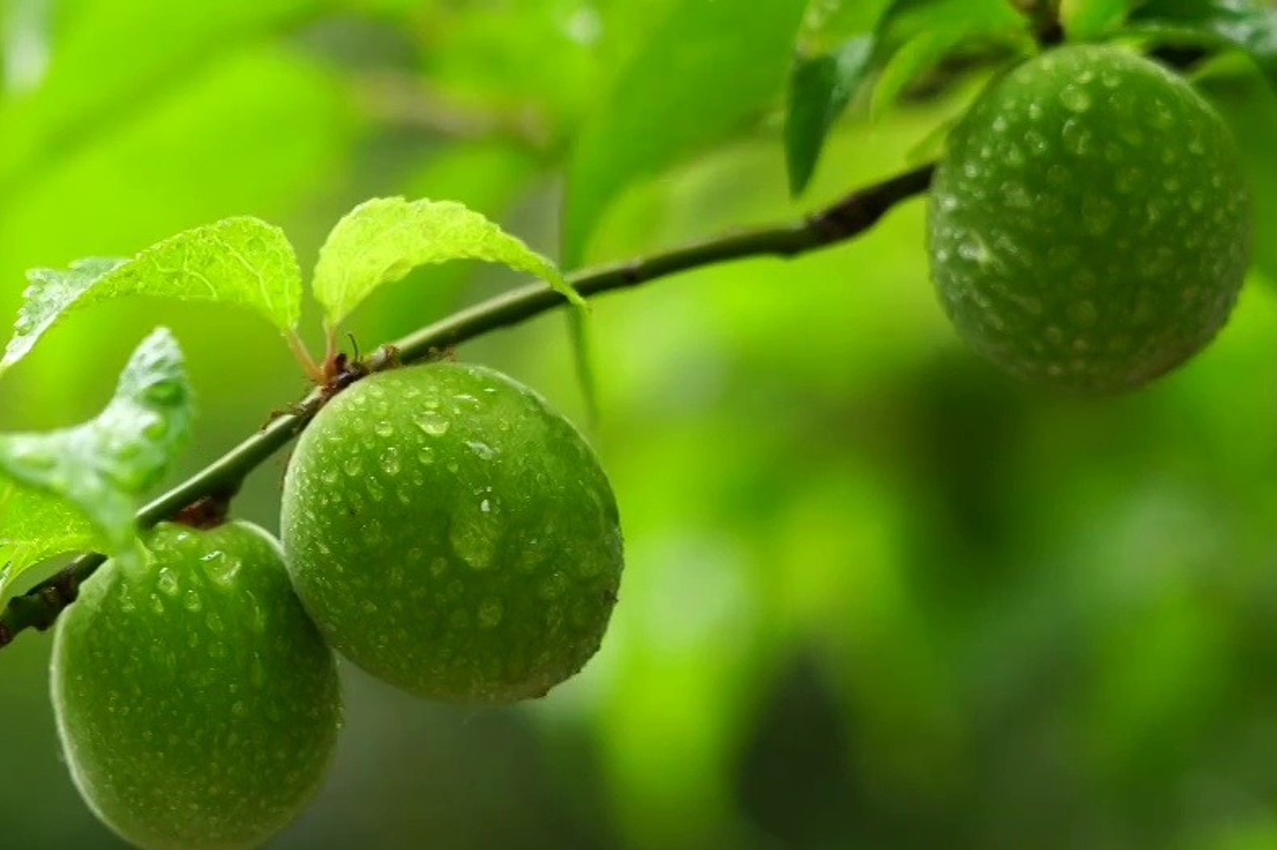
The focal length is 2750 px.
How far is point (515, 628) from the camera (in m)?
0.246
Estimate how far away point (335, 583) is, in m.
0.249
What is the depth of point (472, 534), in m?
0.244
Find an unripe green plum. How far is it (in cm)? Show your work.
Position in the image: (1089, 221)
Edge pixels: (1073, 386), (1102, 46)
Size in the image = √((1102 - 1073)² + (386 - 46)²) = 341 px
True size ≈ 3.2 cm
Distance from the camera = focal length × true size / size in the image = 2750 × 3.2 / 341 = 25.8 cm
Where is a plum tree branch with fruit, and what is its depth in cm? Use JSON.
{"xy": [463, 331], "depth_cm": 26.1}
